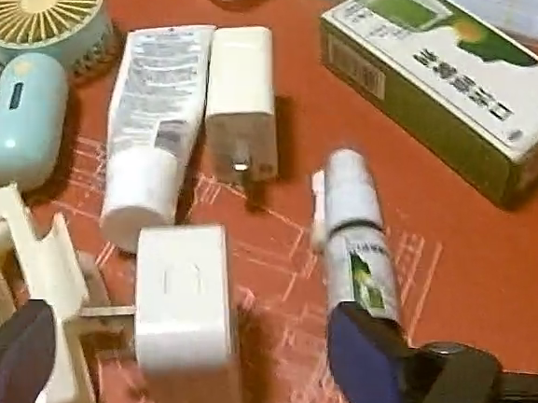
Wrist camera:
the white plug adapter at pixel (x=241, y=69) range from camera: 27cm
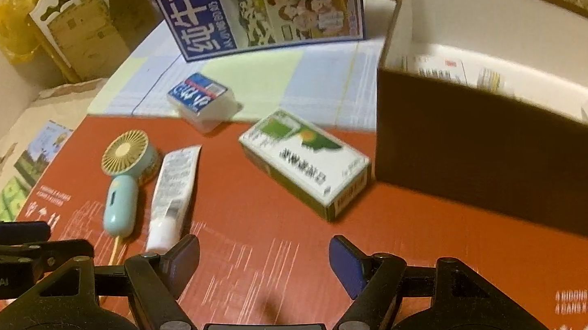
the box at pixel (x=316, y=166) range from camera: 25cm
